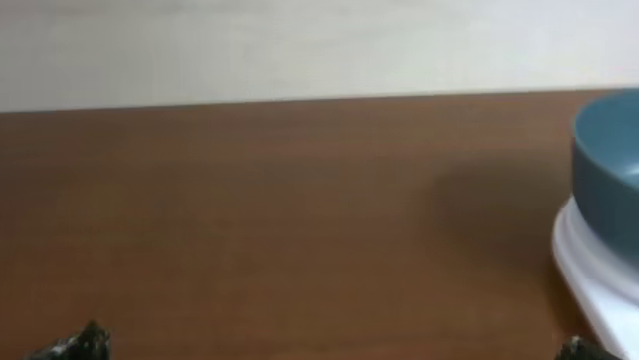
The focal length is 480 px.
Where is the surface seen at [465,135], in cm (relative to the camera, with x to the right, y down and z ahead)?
(15.3, -4.7, 49.6)

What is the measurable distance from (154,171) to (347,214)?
0.205m

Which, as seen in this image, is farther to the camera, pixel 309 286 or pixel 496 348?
pixel 309 286

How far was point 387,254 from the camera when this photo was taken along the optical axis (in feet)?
1.145

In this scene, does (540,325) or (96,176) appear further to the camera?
(96,176)

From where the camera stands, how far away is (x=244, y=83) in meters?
0.612

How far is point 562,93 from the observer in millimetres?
568

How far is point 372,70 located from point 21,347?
45.7 centimetres

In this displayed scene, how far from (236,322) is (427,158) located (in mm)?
247

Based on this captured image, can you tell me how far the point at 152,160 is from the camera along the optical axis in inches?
19.52

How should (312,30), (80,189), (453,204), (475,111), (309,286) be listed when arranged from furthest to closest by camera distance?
(312,30), (475,111), (80,189), (453,204), (309,286)

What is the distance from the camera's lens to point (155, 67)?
0.605 m

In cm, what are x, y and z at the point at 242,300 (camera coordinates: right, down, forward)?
(-5.1, 8.1, 32.1)

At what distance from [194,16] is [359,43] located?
0.646 ft

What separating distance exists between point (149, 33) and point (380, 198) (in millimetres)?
361

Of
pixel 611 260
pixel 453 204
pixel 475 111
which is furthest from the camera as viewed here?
pixel 475 111

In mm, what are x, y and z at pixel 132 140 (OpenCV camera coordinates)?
(-205, -43, 536)

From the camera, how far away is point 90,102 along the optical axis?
0.632 m

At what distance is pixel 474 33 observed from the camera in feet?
1.866

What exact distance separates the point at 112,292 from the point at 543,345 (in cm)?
28.3

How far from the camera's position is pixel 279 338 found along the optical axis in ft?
0.954

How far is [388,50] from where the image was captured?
584 millimetres

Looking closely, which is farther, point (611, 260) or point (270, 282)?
point (270, 282)
